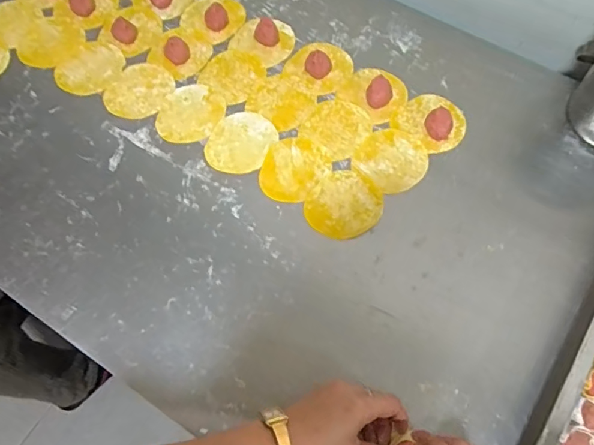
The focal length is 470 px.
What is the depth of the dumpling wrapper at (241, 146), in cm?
59.0
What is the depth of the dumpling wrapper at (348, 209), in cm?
55.4
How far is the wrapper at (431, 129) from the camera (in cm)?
58.5
